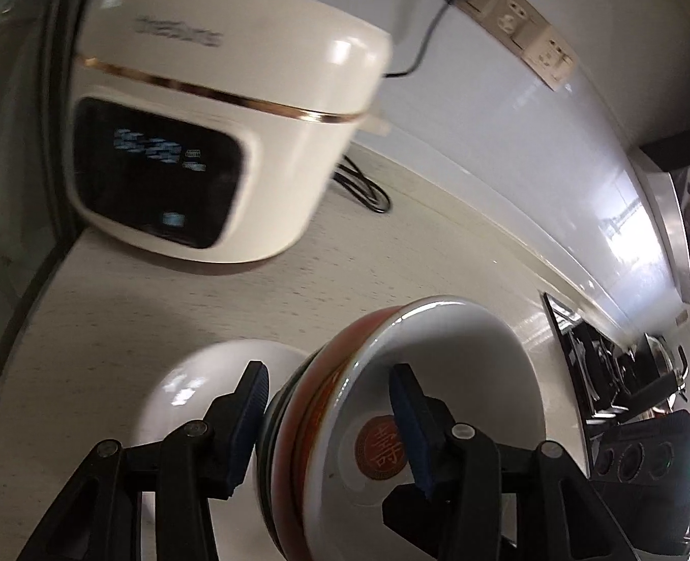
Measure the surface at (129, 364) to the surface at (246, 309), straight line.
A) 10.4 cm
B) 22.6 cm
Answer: A
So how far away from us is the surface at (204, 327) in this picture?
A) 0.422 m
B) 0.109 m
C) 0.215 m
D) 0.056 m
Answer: C
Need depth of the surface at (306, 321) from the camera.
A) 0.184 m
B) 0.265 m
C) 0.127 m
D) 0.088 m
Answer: B
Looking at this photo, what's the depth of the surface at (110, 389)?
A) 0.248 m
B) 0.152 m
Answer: B
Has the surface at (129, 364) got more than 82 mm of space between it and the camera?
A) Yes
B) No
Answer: A
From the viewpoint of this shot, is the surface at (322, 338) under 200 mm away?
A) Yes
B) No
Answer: B
